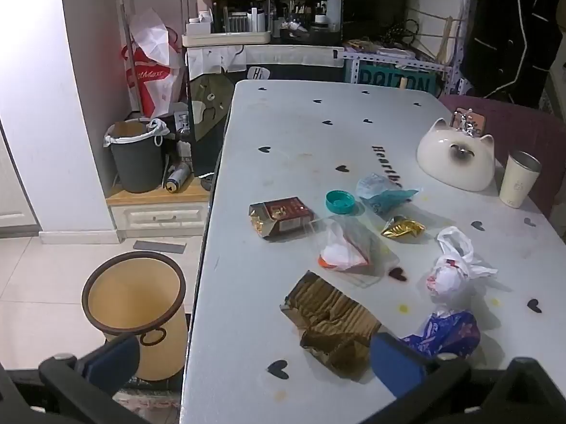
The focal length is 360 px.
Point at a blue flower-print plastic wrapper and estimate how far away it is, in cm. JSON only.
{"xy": [383, 194], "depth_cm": 52.4}
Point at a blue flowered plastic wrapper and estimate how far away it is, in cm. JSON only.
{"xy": [455, 331], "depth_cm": 35.0}
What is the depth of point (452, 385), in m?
0.069
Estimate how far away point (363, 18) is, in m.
1.254
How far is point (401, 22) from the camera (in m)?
1.343
